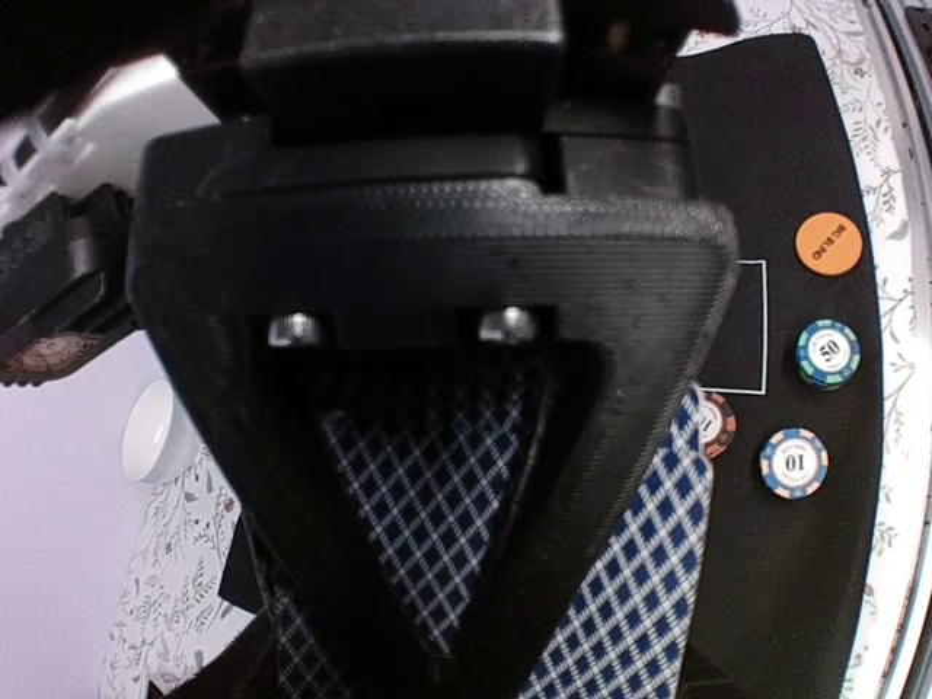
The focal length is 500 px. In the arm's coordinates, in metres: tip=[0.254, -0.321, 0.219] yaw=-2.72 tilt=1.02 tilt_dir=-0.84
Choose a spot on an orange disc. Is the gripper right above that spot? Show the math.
Orange disc: at (830, 241)
Where the gripper would land: (463, 594)
Offset right in the image ~ 0.180 m
Offset up in the image ~ 0.190 m
Image right, in the arm's axes = (cos(yaw), sin(yaw)) = (cos(-2.72), sin(-2.72)) = (-0.912, -0.409)
Image up, in the arm's axes = (-sin(yaw), cos(yaw)) = (0.409, -0.912)
Move = offset right * image right + offset up * image up = 0.180 * (-0.912, -0.409) + 0.190 * (0.409, -0.912) = (-0.086, -0.247) m
Goal = tip + move = (0.254, -0.321) + (-0.086, -0.247) = (0.168, -0.568) m
Distance to move = sqrt((-0.086)**2 + (-0.247)**2) = 0.262 m
Lined up (within 0.02 m)? 0.262 >= 0.02, so no
